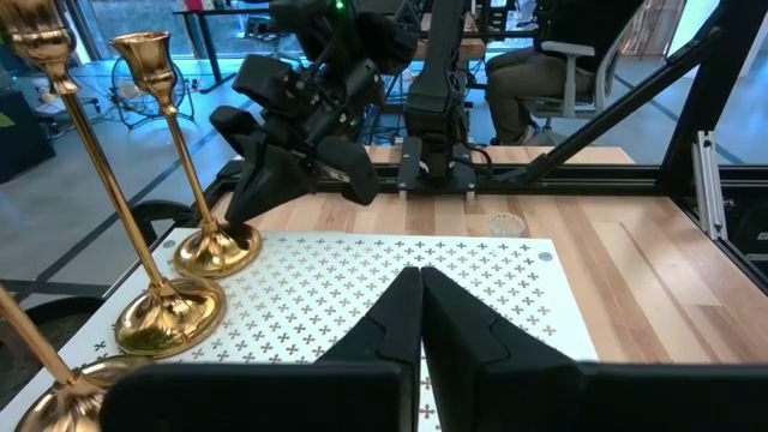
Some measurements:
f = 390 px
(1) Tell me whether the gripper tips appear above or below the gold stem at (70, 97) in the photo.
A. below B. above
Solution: A
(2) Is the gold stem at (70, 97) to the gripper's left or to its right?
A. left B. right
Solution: A
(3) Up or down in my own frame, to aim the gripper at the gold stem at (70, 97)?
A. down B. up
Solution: B
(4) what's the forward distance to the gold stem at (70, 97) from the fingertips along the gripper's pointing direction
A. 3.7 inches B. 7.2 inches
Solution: A
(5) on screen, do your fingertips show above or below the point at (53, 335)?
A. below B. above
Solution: B
